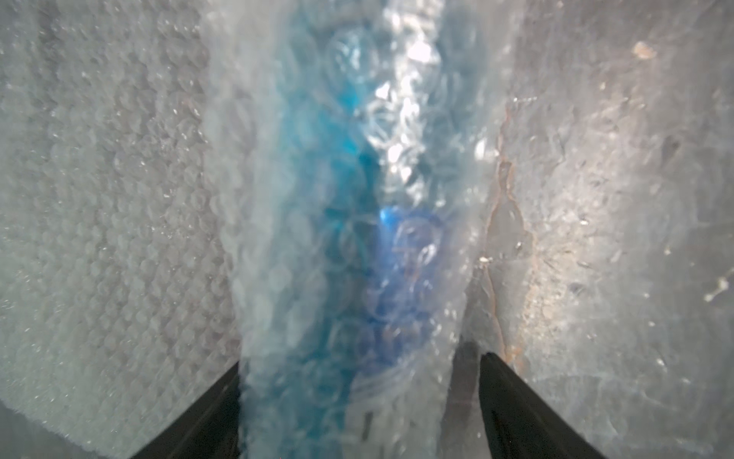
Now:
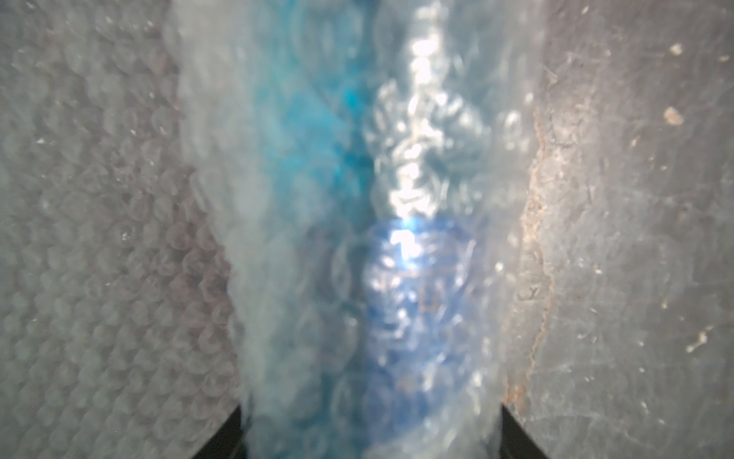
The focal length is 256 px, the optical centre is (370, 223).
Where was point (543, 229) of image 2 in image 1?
[518, 187]
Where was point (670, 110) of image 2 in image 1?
[639, 45]
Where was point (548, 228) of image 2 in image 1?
[522, 185]
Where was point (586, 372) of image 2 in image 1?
[586, 329]
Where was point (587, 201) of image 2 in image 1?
[560, 152]
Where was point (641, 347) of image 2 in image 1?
[647, 298]
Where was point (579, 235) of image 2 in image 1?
[557, 188]
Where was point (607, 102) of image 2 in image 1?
[566, 51]
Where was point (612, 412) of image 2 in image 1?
[623, 371]
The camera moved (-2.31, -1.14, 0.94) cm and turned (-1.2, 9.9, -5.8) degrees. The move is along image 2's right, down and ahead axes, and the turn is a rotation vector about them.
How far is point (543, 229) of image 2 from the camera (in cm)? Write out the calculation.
Same point in image 1: (518, 187)
Lens distortion: small
Corrected for the turn = (518, 187) rotated by (1.2, -9.9, 5.8) degrees = (467, 196)
Shift in x = 467 - 543 = -76 px
Pixels from centre = 467 - 370 = 97 px
Depth = (focal length · move right - pixels from centre · move ahead) / shift = (256 · (-2.31) - 97 · 0.94) / (-76) = (-591.36 - 91.18) / (-76) = -682.54 / (-76) = 9.0 cm
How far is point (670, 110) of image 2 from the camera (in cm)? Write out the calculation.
Same point in image 1: (639, 45)
Lens distortion: small, but non-square pixels can throw off triangulation
Depth ≈ 8.2 cm
